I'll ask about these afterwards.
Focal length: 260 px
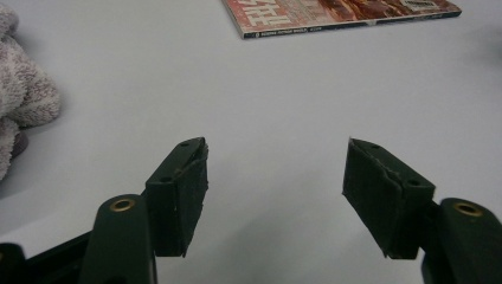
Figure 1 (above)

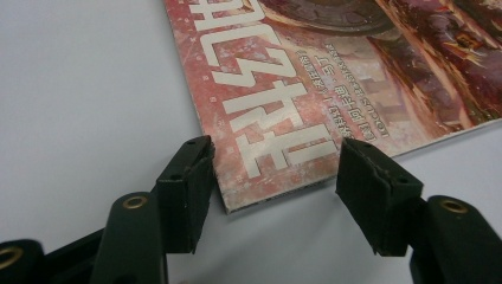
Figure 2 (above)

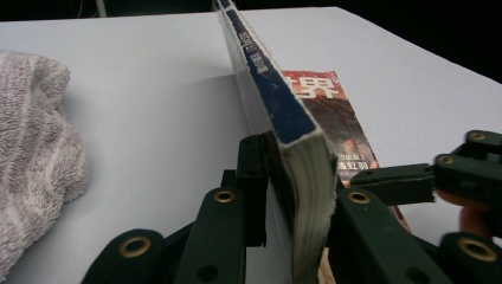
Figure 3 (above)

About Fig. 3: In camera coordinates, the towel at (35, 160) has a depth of 15.3 cm.
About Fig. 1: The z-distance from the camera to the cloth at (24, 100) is 14.9 cm.
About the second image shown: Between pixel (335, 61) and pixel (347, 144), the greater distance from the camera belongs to pixel (335, 61).
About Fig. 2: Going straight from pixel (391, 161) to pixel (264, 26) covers 9.8 cm.
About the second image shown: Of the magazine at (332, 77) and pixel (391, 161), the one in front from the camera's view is pixel (391, 161).
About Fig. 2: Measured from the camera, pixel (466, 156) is 12.4 cm away.
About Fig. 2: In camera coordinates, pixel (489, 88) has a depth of 13.7 cm.
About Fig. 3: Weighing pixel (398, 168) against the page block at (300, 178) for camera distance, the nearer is the page block at (300, 178).
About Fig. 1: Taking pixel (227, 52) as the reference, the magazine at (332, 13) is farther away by 4.3 cm.
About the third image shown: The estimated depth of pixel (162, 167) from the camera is 18.8 cm.
